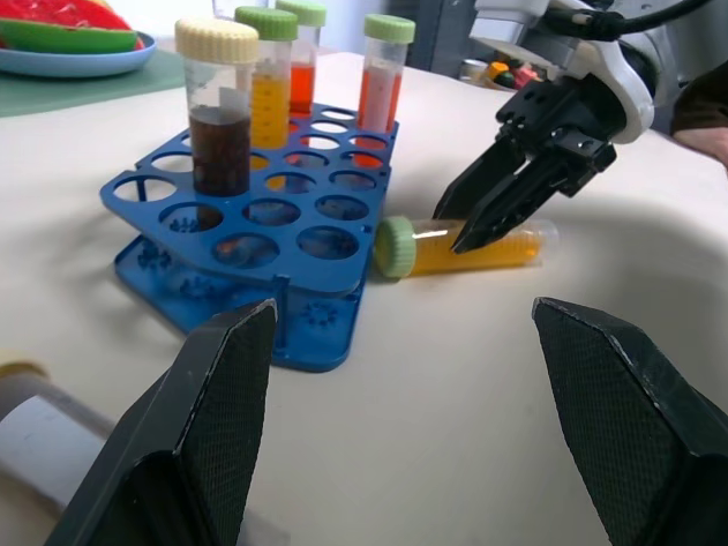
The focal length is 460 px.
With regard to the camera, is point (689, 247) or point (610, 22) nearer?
point (610, 22)

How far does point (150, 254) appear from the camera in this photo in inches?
9.65

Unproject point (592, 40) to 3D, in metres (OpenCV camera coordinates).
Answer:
(0.109, -0.111, 0.216)

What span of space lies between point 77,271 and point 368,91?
22.4 centimetres

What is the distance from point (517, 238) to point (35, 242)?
0.913 feet

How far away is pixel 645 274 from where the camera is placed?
1.010 feet

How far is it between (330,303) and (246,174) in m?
0.08

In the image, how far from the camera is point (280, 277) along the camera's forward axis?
0.607ft

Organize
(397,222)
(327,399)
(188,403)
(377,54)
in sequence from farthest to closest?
(377,54), (397,222), (327,399), (188,403)

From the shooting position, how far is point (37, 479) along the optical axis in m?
0.13

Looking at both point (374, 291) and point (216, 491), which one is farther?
point (374, 291)

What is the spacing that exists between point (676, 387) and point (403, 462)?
0.399 ft

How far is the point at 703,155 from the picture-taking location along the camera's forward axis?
26.14 inches

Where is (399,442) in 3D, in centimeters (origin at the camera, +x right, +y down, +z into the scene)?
(1.4, 6.6, 17.7)

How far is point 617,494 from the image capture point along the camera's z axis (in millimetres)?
70

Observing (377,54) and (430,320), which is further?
(377,54)

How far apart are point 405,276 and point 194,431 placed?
0.21 m

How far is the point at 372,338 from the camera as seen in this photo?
0.22 m

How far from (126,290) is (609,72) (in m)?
0.27

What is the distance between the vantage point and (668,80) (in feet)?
0.82

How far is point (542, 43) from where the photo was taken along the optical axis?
0.22m

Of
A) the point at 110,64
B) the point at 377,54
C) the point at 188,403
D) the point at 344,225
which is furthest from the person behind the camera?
the point at 110,64

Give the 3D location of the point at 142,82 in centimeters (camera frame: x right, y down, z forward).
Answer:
(-24.5, -21.1, 50.3)
